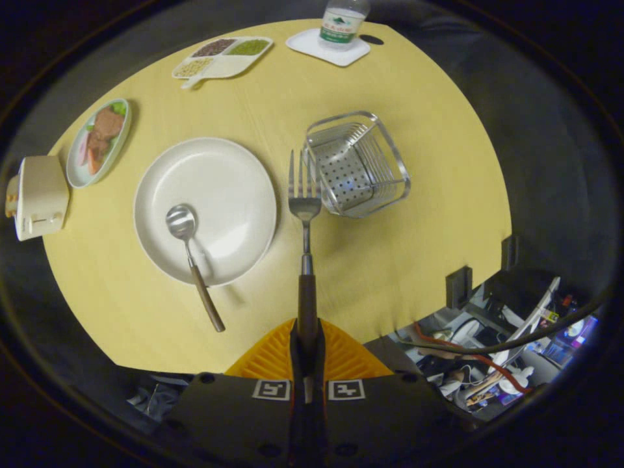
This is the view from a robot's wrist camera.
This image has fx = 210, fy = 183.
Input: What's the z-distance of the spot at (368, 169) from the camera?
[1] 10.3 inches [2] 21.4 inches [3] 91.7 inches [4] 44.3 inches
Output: 1
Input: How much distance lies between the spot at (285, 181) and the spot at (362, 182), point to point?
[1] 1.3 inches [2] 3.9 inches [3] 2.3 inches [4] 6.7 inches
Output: 2
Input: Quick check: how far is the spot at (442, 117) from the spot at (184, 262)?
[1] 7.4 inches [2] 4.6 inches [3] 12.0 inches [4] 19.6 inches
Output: 4
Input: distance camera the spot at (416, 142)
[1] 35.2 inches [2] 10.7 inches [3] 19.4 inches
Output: 2
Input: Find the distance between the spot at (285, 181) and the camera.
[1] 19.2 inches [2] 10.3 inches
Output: 2
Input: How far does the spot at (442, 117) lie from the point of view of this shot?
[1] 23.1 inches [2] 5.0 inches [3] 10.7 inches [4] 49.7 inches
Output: 3
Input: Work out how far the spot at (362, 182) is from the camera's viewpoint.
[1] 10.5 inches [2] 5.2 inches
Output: 1
